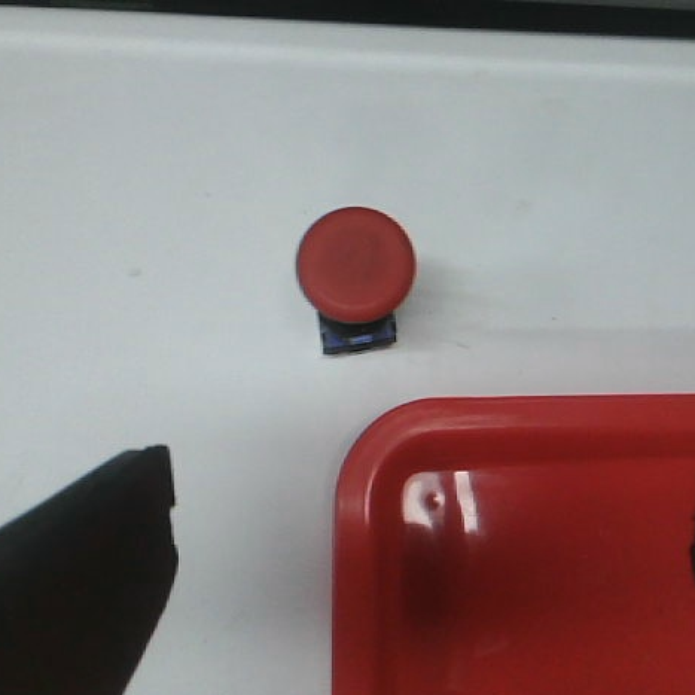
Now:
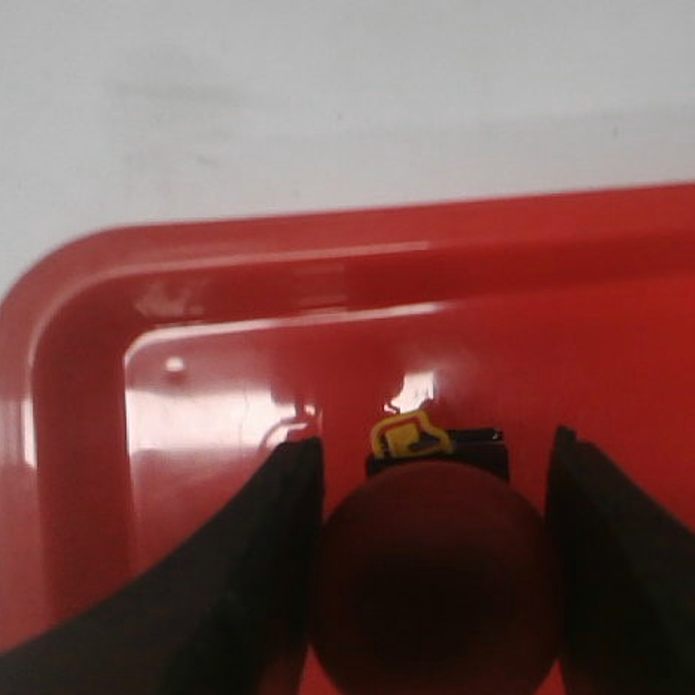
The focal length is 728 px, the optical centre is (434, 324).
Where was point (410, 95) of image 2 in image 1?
[602, 309]
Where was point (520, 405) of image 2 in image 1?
[677, 541]
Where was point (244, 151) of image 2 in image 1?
[489, 341]
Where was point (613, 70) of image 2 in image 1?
out of view
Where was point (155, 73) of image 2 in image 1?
[431, 283]
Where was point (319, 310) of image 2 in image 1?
[538, 459]
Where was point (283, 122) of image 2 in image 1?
[516, 323]
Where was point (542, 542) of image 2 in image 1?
on the gripper
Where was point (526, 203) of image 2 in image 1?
out of view
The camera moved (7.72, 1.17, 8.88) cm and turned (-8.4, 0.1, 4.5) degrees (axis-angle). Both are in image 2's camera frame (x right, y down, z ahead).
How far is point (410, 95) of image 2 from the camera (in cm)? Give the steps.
In image 1: (602, 309)
Lens distortion: small
Without the rotation = (602, 309) rotated by (8.4, -0.1, -4.5) degrees = (597, 188)
Shift in x = 597 - 410 = 187 px
Pixels from centre = 597 - 434 = 163 px
Depth = (focal length * move right - pixels from centre * move ahead) / shift = (728 * 7.72 - 163 * 8.88) / 187 = (5620.16 - 1447.44) / 187 = 4172.72 / 187 = 22.3 cm
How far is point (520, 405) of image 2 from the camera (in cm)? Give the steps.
In image 1: (677, 541)
Lens distortion: small
Without the rotation = (677, 541) rotated by (8.4, -0.1, -4.5) degrees = (680, 410)
Shift in x = 680 - 520 = 160 px
Pixels from centre = 680 - 434 = 246 px
Depth = (focal length * move right - pixels from centre * move ahead) / shift = (728 * 7.72 - 246 * 8.88) / 160 = (5620.16 - 2184.48) / 160 = 3435.68 / 160 = 21.5 cm
